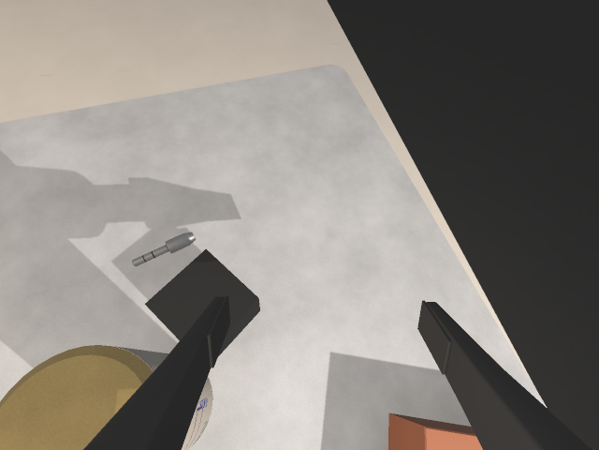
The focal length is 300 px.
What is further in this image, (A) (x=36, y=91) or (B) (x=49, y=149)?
(A) (x=36, y=91)

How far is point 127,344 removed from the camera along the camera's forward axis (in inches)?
9.24

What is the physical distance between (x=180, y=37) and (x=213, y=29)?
4.5cm

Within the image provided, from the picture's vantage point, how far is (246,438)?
8.54 inches

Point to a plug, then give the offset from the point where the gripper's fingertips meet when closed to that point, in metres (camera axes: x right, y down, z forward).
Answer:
(169, 247), offset (-0.121, -0.021, 0.117)

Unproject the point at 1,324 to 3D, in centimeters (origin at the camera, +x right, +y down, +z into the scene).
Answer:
(-22.7, 7.6, 23.2)

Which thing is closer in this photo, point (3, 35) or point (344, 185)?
point (344, 185)

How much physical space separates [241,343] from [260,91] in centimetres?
27.8

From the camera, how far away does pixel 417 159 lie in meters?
1.307

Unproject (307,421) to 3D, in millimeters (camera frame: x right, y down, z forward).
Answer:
(6, 145, 225)

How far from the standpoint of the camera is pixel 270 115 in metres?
0.345

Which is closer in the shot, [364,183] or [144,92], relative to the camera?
[364,183]

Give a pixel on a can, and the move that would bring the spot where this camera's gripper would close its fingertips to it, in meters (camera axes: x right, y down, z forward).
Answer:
(81, 397), offset (-0.095, 0.026, -0.025)

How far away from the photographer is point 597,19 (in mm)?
1931

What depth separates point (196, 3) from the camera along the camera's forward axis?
0.419 meters

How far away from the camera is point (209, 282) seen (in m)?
0.209

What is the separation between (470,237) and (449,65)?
3.248 ft

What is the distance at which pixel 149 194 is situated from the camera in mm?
290

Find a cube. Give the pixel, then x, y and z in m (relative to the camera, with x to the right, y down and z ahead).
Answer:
(197, 294), at (-0.068, 0.047, 0.204)

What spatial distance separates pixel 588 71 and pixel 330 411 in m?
2.365
